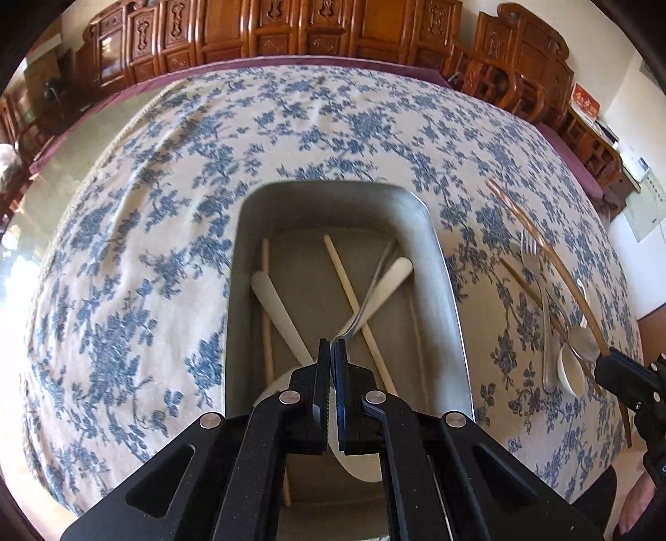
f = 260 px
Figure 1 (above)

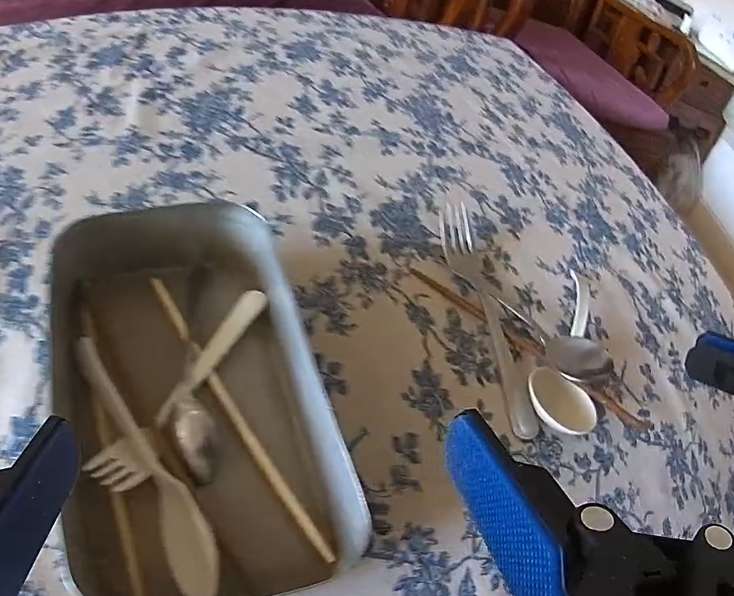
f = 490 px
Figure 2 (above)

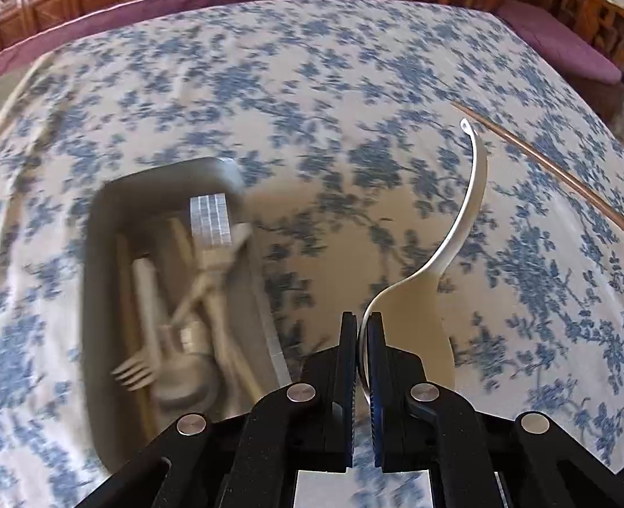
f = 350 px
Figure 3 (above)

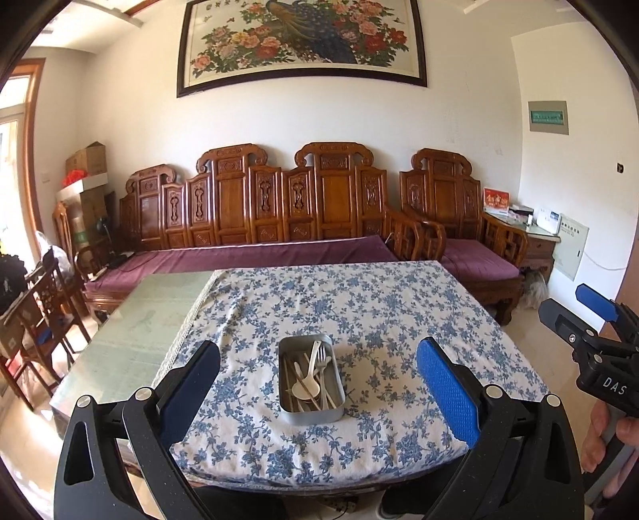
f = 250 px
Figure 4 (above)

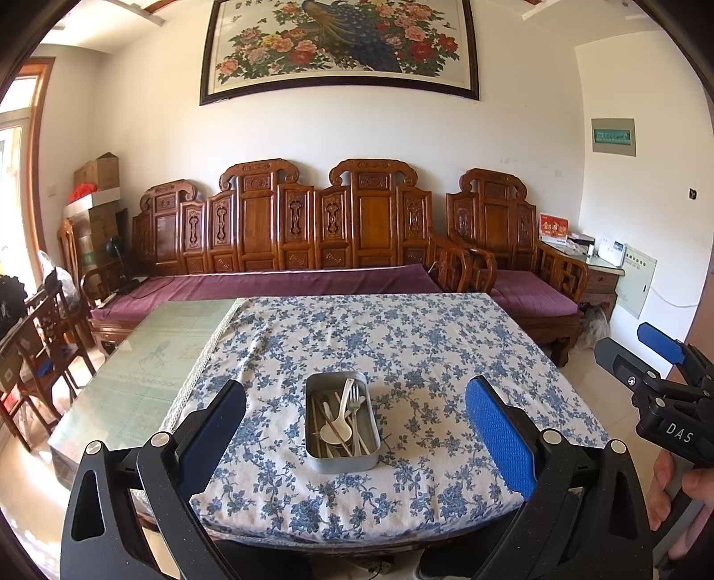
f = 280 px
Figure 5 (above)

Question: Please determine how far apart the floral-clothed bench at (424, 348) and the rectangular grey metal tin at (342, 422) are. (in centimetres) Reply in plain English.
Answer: The straight-line distance between the floral-clothed bench at (424, 348) and the rectangular grey metal tin at (342, 422) is 33.7 cm.

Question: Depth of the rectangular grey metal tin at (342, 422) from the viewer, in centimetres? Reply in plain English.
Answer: The estimated depth of the rectangular grey metal tin at (342, 422) from the camera is 47.0 cm.

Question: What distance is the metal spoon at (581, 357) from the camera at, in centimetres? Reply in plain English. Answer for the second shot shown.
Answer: The metal spoon at (581, 357) has a depth from the camera of 30.8 cm.

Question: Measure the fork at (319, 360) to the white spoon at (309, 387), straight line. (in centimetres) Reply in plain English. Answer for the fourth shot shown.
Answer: The actual distance between the fork at (319, 360) and the white spoon at (309, 387) is close to 8.3 cm.

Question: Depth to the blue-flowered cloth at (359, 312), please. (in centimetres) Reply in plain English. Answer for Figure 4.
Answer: Looking through the camera, the blue-flowered cloth at (359, 312) is about 72.3 cm away.

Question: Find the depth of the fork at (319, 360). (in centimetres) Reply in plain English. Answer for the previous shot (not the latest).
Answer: The camera sees the fork at (319, 360) at a depth of 53.2 cm.

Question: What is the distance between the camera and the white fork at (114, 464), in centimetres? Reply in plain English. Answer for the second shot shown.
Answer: The image puts the white fork at (114, 464) at a depth of 20.2 cm.

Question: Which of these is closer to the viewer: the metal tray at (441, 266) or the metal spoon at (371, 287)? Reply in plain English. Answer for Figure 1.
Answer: Of the metal tray at (441, 266) and the metal spoon at (371, 287), nearest the camera position is the metal tray.

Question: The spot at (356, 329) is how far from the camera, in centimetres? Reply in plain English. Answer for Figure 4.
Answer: The camera is separated from the spot at (356, 329) by 65.8 cm.

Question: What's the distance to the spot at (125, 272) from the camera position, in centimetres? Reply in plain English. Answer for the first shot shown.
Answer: The z-distance from the camera to the spot at (125, 272) is 17.4 cm.

